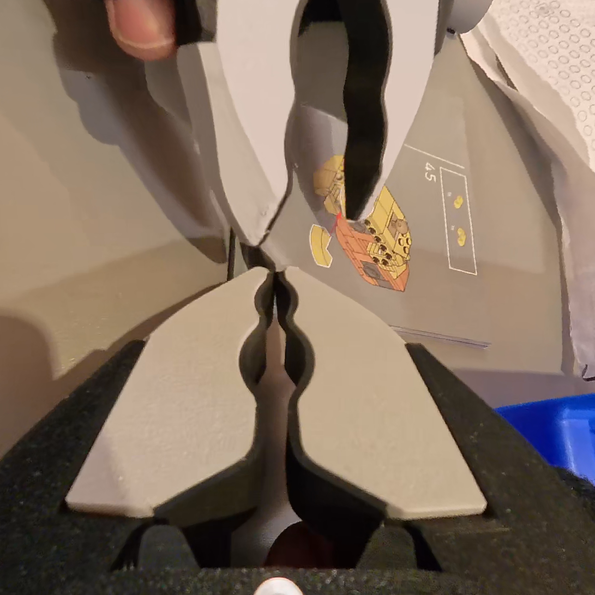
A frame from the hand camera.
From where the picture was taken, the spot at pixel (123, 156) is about 5.9 inches away.
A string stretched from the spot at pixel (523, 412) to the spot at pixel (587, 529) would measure 3.6 inches.
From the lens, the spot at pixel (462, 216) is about 8.8 inches away.
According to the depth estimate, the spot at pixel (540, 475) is 2.8 inches from the camera.
